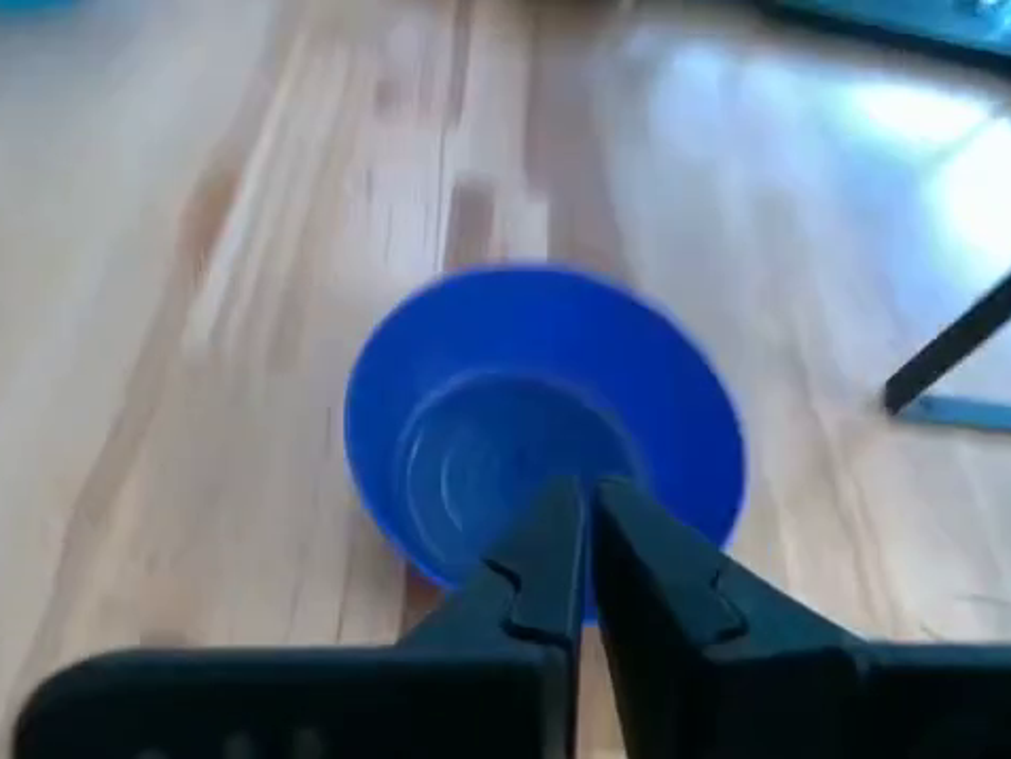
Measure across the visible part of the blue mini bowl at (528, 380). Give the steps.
Physical span ≈ 12.2 cm
Edges: (346, 445), (721, 389)
Apparent span = √((721 - 346)² + (445 - 389)²) = 379 px
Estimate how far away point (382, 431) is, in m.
0.222
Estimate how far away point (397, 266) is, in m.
0.285
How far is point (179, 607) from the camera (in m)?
0.197
